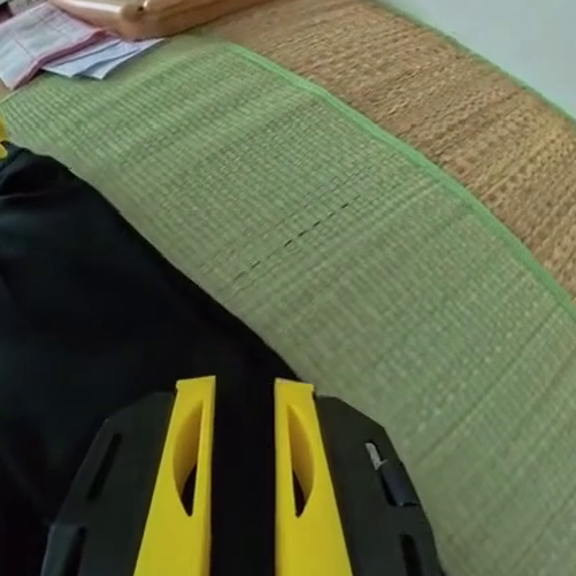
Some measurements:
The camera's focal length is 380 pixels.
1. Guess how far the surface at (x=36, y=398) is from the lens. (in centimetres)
25.4 cm.
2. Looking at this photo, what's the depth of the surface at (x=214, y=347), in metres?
0.287 m.
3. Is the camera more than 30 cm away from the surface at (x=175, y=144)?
Yep.
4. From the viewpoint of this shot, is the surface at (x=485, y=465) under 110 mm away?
Nope.
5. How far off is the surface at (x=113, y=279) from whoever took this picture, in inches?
12.0 in.
